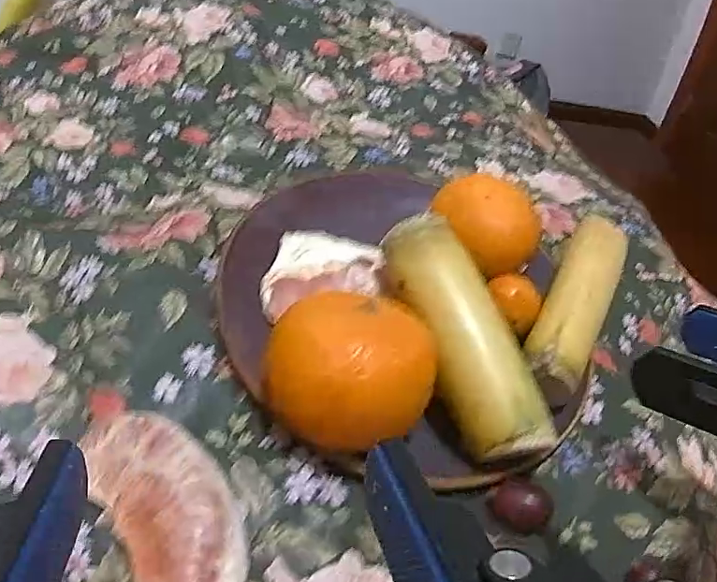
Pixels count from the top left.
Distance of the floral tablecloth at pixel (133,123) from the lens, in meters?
0.436

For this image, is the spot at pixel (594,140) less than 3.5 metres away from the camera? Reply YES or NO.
YES.

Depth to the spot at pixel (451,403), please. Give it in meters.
0.229

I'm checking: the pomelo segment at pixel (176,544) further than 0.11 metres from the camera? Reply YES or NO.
YES.

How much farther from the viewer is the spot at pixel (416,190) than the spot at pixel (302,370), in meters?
0.137

